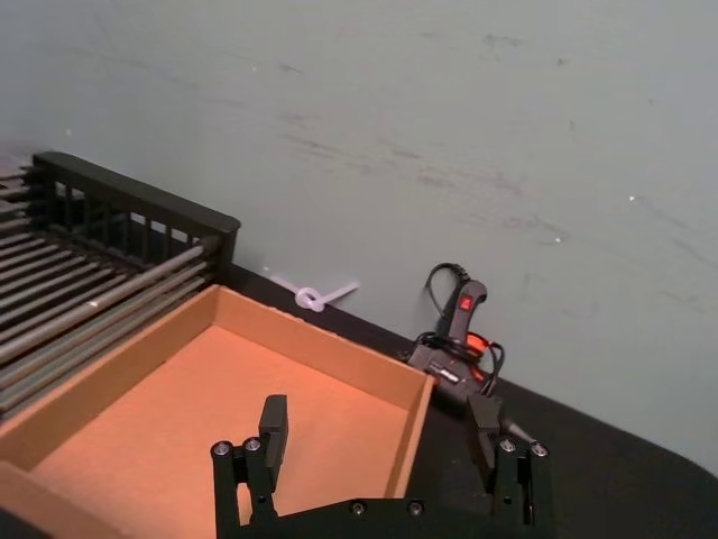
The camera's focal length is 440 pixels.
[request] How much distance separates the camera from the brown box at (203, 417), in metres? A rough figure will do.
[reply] 0.30 meters.
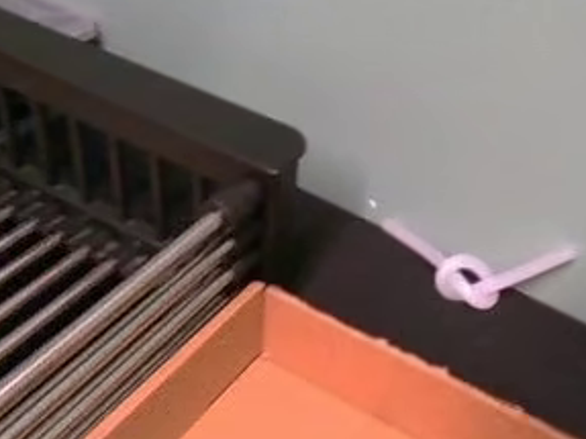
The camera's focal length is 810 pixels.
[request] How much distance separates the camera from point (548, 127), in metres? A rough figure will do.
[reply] 0.33 meters.
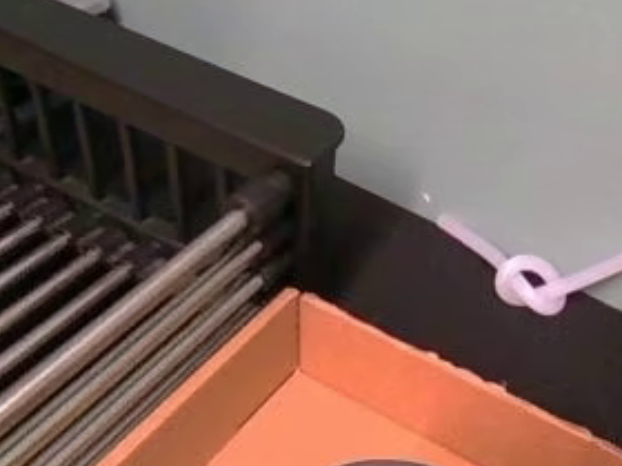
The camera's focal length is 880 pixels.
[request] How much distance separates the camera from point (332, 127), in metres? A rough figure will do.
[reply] 0.31 meters.
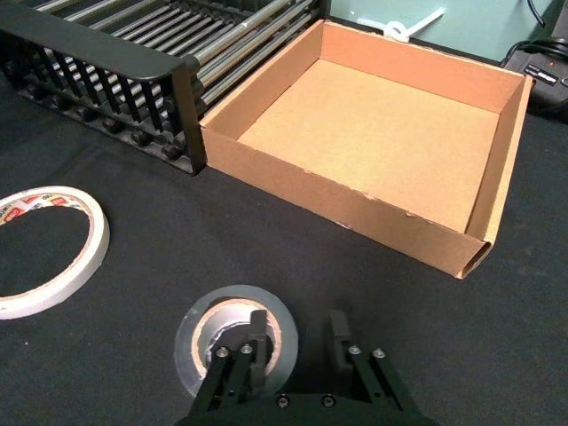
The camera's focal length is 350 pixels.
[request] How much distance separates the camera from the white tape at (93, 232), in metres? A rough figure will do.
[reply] 0.22 meters.
